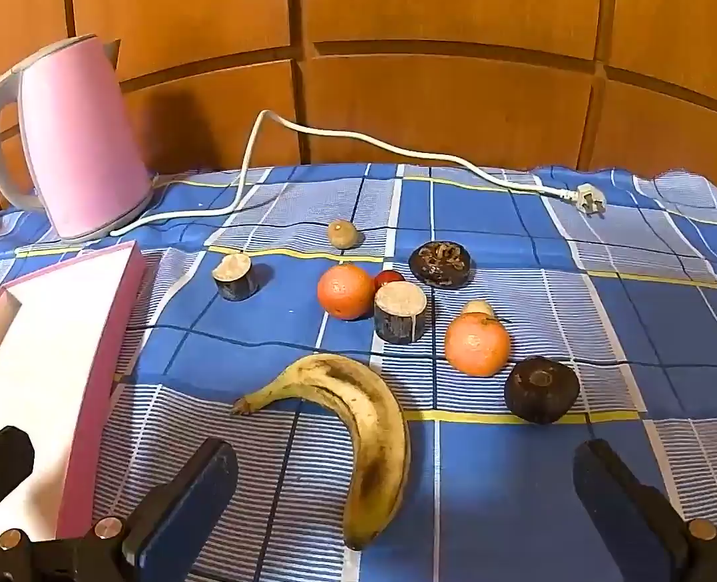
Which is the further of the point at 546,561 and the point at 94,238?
the point at 94,238

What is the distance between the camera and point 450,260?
1.006 ft

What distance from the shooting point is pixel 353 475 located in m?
0.173

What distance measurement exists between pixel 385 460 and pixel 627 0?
575 millimetres

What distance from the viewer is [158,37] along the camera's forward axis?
0.441m

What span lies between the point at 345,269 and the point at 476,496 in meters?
0.166

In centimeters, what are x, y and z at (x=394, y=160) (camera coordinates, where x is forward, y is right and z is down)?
(51.6, 4.4, -17.1)

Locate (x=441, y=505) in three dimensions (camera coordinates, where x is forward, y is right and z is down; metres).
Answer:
(0.174, 0.038, 0.103)

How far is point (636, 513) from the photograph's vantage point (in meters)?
0.059

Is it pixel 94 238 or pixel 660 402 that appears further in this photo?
pixel 94 238

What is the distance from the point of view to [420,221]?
0.390m

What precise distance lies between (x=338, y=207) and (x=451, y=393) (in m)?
0.247

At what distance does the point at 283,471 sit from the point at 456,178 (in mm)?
380

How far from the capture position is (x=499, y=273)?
0.323 metres

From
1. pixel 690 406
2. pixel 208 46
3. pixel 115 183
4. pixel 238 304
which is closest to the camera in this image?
pixel 690 406

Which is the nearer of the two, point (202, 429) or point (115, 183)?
point (202, 429)

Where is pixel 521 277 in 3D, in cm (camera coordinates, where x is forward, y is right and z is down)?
(31.8, 13.3, -1.2)

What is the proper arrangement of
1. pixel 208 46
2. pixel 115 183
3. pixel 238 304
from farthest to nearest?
1. pixel 208 46
2. pixel 115 183
3. pixel 238 304

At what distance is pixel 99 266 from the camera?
333 millimetres

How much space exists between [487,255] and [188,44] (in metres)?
0.475

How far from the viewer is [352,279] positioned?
0.273 metres

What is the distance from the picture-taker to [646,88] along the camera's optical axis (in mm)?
402

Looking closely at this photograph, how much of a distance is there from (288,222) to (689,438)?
1.257ft
